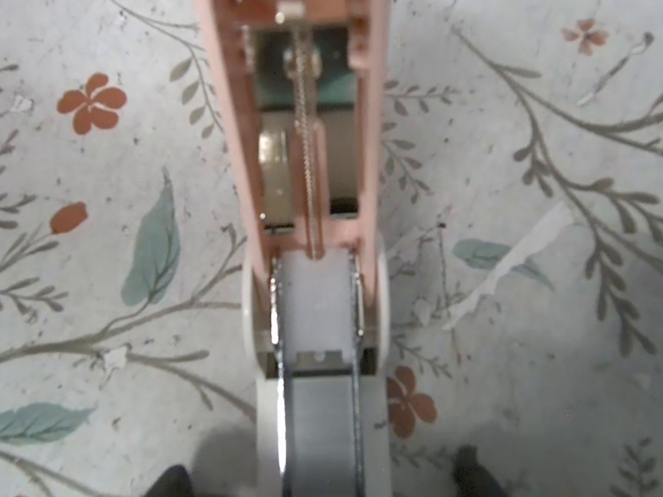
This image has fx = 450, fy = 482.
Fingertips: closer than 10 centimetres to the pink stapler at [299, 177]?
Yes.
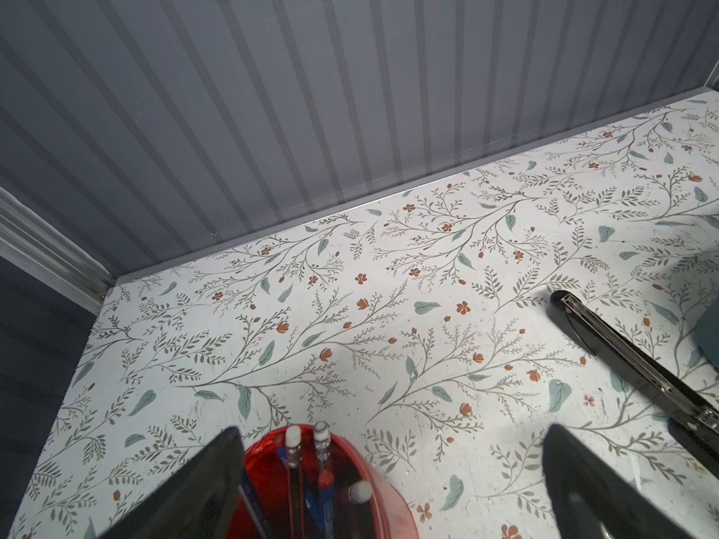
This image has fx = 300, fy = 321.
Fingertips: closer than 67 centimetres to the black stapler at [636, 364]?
Yes.
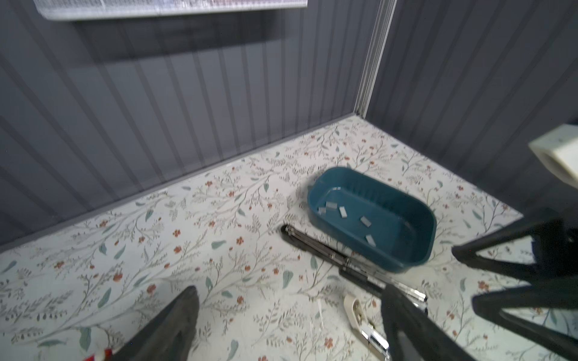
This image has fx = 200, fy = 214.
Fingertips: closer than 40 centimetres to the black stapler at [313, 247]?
Yes.
